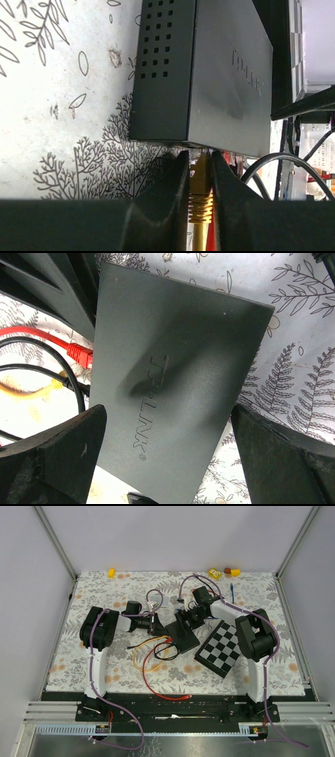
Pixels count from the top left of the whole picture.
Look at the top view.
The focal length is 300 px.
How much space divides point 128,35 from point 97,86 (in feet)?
0.09

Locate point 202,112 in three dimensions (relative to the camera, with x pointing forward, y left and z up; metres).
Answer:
(0.115, -0.014, 0.005)

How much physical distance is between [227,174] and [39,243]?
0.08m

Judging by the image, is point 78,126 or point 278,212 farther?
point 78,126

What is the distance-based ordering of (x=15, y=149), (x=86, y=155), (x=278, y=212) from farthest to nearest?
(x=86, y=155) → (x=15, y=149) → (x=278, y=212)

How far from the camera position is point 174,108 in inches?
4.23

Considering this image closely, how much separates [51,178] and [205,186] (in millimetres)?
68

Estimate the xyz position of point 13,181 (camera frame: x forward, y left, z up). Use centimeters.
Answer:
(7.8, 3.7, -1.4)

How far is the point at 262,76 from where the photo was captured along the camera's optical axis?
209mm

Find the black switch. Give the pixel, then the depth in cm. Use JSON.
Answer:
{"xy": [216, 52], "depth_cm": 12.7}

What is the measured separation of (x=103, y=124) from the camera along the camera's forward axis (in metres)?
0.10

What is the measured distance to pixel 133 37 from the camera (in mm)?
118

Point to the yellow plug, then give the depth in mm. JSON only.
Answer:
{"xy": [201, 190], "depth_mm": 132}

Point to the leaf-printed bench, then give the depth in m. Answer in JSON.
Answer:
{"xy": [16, 85], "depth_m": 0.078}

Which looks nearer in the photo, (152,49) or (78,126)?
(78,126)

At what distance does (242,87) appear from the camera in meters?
0.16

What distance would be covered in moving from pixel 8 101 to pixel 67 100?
0.058ft

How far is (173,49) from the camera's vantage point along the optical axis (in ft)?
0.37

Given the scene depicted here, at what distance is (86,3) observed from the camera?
0.318 feet

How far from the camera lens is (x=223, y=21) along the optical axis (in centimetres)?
13.3
